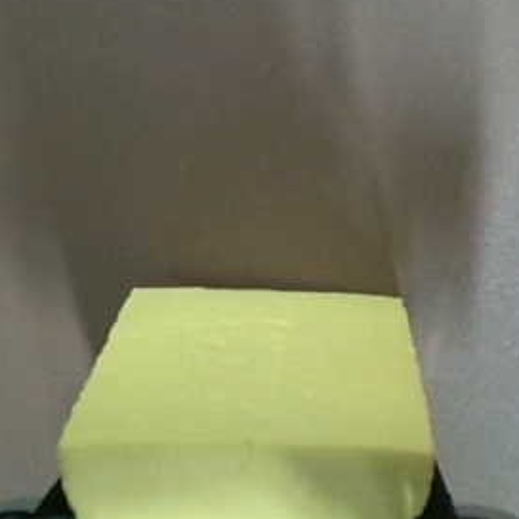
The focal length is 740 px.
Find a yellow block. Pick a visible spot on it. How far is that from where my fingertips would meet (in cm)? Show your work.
Where the fingertips would meet: pixel (261, 488), depth ≈ 16.4 cm
Yellow block: pixel (249, 439), depth ≈ 11.7 cm
Ahead = object depth - fingertip depth = 11.7 - 16.4 = -4.7 cm
Right of the fingertips ≈ 0.1 cm
Down from the fingertips ≈ -2.6 cm
Distance = √(ahead² + right² + down²) = √((-4.7)² + 0.1² + (-2.6)²) = 5.4 cm
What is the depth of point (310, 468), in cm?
11.6
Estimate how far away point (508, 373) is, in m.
0.171
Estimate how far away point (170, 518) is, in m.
0.119
